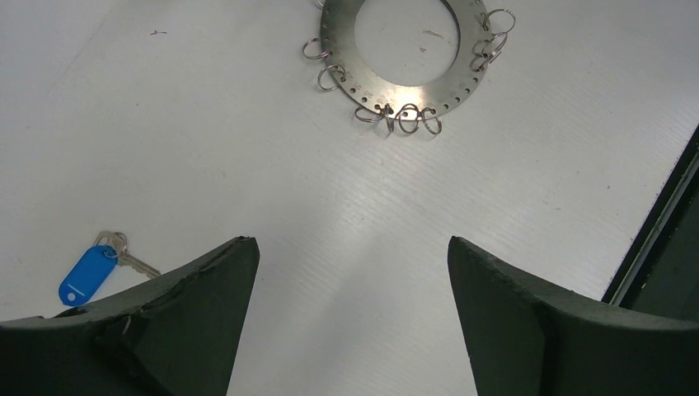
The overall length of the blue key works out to 51 millimeters.
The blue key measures 22 millimeters across.
